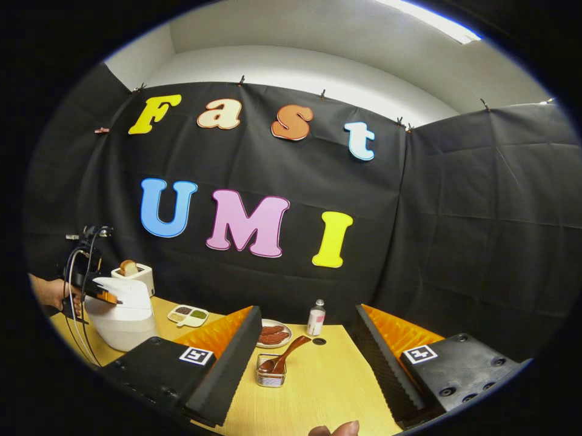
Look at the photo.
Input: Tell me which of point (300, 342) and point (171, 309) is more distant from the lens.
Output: Point (171, 309).
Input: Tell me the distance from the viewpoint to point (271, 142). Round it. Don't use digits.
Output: Thirty-six inches.
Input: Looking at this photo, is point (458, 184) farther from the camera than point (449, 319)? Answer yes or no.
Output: Yes.
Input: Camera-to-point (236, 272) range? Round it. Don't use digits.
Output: Thirty-four inches.
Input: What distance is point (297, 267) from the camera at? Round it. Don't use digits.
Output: Thirty-six inches.
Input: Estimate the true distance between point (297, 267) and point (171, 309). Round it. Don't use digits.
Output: Twenty-six inches.
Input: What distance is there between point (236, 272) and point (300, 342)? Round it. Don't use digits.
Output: Twenty-one inches.
